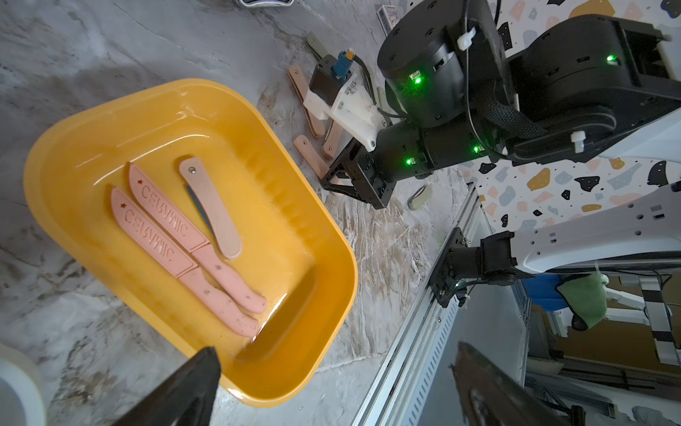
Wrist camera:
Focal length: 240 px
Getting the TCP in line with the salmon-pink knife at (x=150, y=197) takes 15.9 centimeters to the left and 1.3 centimeters up.
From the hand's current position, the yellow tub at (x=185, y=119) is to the left.
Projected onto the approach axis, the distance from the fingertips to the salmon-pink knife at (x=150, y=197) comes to 12.9 centimeters.
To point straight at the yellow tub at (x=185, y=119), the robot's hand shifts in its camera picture up.
